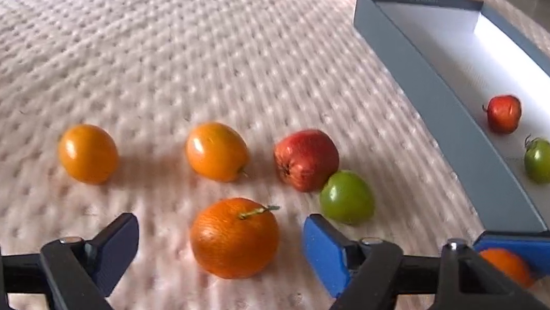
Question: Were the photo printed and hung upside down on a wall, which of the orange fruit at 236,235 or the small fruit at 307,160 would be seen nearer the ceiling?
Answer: the orange fruit

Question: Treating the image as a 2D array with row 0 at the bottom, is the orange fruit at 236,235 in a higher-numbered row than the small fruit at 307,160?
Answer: no

